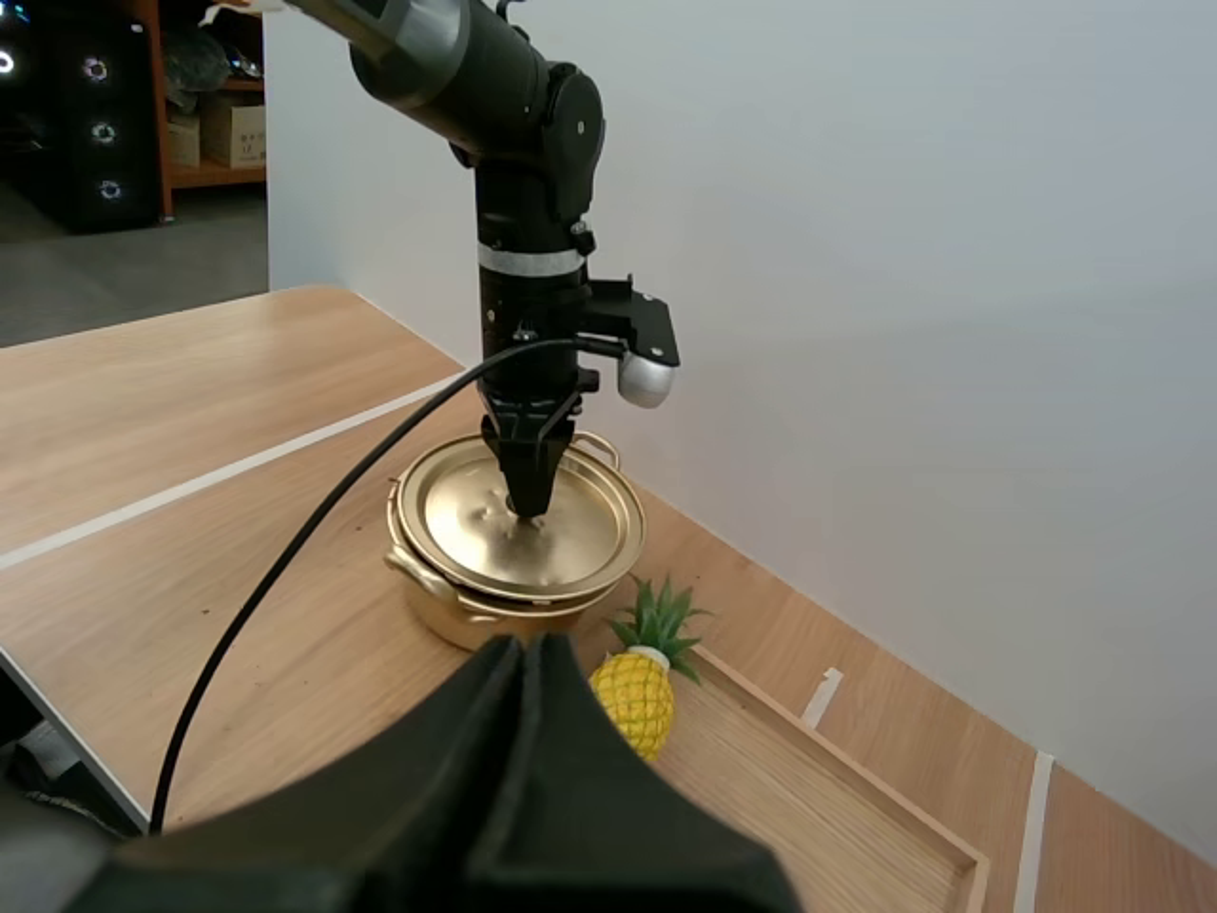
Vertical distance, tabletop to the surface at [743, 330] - 183 millimetres
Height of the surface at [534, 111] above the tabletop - 326 millimetres
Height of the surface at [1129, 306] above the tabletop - 315 millimetres
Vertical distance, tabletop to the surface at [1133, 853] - 0 millimetres
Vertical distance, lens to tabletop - 405 millimetres
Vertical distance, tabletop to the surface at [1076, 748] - 21 millimetres
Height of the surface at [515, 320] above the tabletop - 220 millimetres
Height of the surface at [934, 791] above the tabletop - 0 millimetres
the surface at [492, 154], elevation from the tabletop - 301 millimetres
